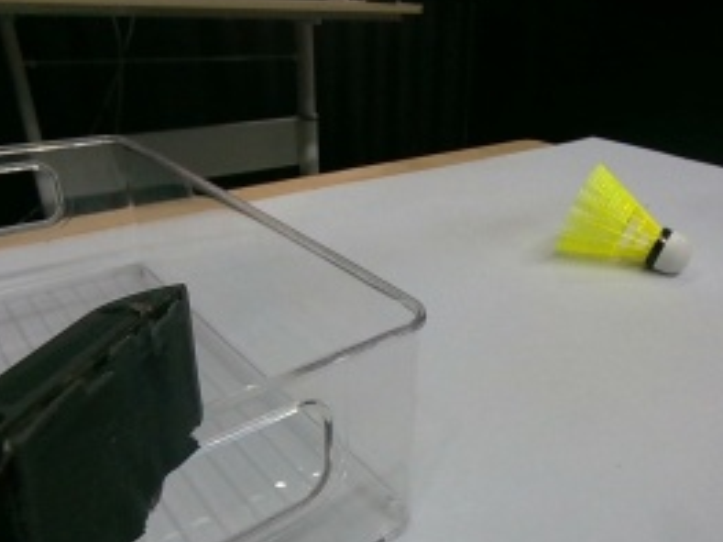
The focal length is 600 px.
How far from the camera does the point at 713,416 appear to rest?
0.778 feet

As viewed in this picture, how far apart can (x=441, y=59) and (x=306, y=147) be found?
60.8cm

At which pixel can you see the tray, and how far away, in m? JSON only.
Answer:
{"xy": [268, 251], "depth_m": 0.230}

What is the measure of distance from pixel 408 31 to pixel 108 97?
998 mm

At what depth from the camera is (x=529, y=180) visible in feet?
1.823

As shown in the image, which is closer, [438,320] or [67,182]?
[438,320]

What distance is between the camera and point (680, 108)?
0.849 metres

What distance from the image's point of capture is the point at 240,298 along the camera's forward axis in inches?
10.38

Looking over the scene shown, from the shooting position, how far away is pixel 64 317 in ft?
1.047

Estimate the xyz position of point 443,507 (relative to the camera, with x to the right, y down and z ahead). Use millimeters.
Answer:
(28, 81, 199)

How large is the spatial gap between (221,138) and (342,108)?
0.493 m

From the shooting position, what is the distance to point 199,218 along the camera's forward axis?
0.920 feet

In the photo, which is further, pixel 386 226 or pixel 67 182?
pixel 386 226

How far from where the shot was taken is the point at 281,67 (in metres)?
2.084

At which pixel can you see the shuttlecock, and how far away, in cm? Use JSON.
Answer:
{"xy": [619, 221], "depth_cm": 36.8}

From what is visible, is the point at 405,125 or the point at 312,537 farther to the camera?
the point at 405,125

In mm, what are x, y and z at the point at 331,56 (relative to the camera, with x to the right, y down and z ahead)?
(-96, -727, 2074)

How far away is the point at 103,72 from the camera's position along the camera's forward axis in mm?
1828

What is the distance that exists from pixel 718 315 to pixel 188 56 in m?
1.888
